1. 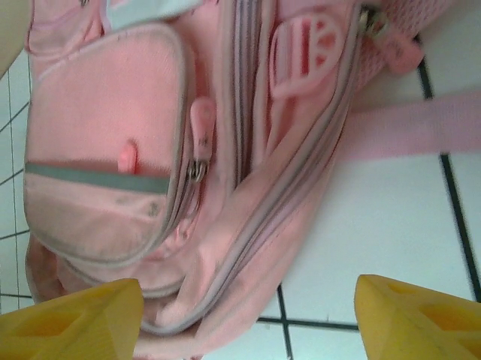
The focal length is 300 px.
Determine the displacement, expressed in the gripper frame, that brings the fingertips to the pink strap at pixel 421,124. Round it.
Right 8 centimeters; up 4 centimeters; forward 7 centimeters.
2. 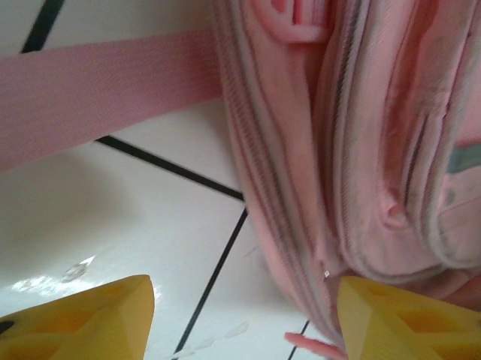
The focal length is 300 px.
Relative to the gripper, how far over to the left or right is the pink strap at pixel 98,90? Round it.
Left 5 centimeters.
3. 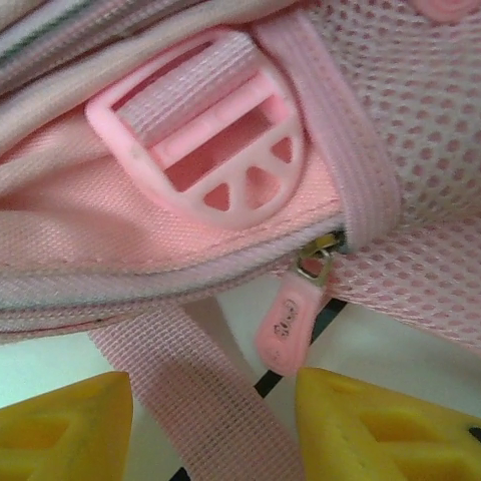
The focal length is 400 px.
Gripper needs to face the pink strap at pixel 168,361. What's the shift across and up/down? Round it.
Left 1 centimeter; up 0 centimeters.
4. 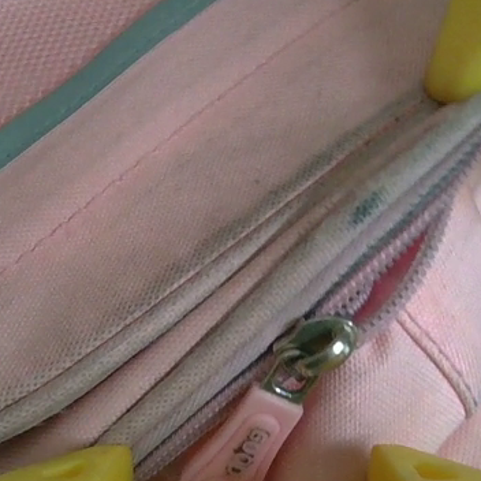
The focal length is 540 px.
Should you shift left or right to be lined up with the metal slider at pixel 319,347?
Right.
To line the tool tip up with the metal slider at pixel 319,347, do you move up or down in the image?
Up.
